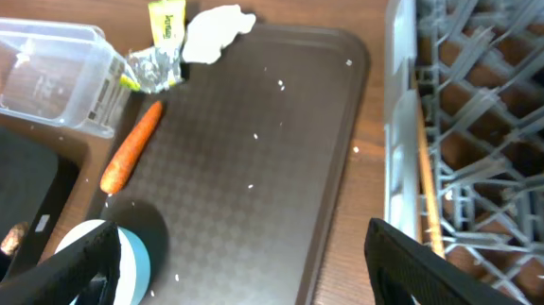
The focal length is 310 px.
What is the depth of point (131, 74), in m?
0.401
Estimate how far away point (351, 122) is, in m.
0.340
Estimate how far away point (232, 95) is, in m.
0.397
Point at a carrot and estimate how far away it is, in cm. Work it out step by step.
Pixel: (116, 174)
Edges: (107, 192), (155, 102)
Apparent size = √((155 - 107)² + (192 - 102)²) = 102 px
Real size ≈ 13.2 cm
Distance from the camera = focal length × real size / apparent size = 310 × 13.2 / 102 = 40.1 cm
